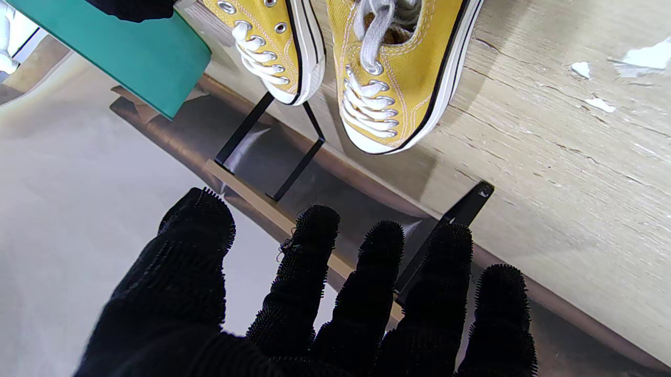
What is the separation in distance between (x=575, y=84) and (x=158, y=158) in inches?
30.22

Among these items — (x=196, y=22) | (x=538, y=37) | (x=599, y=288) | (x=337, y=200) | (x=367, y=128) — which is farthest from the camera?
(x=337, y=200)

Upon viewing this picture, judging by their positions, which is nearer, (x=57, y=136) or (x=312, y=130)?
(x=312, y=130)

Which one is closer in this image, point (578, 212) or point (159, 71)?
point (578, 212)

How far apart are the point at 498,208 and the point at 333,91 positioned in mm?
233

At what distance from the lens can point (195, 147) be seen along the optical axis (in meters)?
0.70

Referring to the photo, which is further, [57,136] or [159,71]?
[57,136]

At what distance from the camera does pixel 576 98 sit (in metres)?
0.15

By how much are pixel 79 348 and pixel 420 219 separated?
2.424 feet

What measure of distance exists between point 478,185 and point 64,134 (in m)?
0.95

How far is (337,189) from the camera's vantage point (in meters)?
0.60

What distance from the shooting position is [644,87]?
0.395ft

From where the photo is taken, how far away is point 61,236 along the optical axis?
26.17 inches

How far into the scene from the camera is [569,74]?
0.14m

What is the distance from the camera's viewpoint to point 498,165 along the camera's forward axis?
24.7 centimetres

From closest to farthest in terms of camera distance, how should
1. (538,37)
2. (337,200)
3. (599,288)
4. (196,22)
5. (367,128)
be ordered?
1. (538,37)
2. (367,128)
3. (599,288)
4. (196,22)
5. (337,200)

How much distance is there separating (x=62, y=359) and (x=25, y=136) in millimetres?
567

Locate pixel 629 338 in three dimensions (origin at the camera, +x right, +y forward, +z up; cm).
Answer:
(41.3, 38.2, -18.9)

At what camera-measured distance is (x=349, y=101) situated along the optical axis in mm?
197

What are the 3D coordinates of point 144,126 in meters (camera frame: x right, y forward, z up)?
(-0.468, 0.728, 0.189)

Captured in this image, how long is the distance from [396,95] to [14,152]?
1.02m

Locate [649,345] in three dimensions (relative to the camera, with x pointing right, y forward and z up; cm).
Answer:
(41.2, 35.6, -18.6)

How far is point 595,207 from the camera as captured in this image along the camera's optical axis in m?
0.21
